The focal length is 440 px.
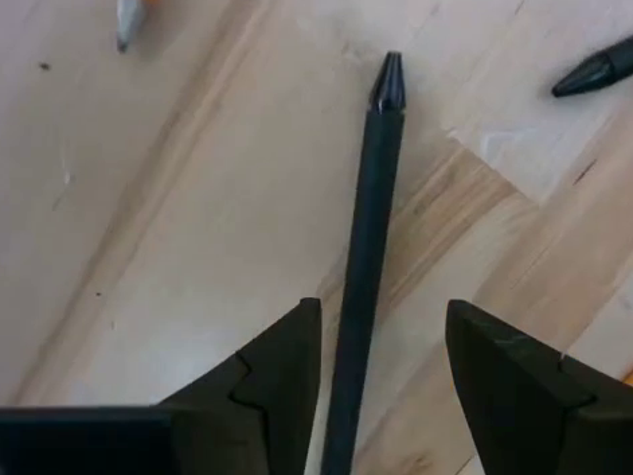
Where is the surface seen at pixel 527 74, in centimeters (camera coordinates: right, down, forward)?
(5.0, -3.9, 10.0)

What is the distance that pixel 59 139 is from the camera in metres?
0.100

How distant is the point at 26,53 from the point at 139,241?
46 millimetres

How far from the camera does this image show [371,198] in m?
0.102

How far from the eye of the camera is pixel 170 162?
104mm

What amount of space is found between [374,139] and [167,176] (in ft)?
0.162

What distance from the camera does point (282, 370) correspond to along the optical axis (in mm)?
68

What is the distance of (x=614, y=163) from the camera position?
11.0 centimetres

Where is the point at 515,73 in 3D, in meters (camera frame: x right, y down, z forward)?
(0.047, -0.039, 0.100)

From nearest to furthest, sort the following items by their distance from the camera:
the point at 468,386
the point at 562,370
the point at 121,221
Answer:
the point at 562,370 < the point at 468,386 < the point at 121,221

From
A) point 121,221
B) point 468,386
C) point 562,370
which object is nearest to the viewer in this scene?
point 562,370

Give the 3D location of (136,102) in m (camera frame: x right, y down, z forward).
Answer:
(-0.039, -0.030, 0.098)

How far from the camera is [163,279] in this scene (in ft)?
0.379

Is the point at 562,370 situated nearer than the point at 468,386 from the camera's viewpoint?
Yes

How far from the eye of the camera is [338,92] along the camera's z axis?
0.326 ft

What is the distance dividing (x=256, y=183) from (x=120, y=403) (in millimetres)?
79

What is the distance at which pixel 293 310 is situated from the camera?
0.097 m

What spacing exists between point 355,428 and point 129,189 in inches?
3.51

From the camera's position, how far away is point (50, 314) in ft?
0.385

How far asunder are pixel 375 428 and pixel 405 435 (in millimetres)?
11

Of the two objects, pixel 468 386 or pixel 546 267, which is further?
pixel 546 267

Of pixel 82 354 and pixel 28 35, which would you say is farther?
pixel 82 354

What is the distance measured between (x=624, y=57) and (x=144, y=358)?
14.5 cm
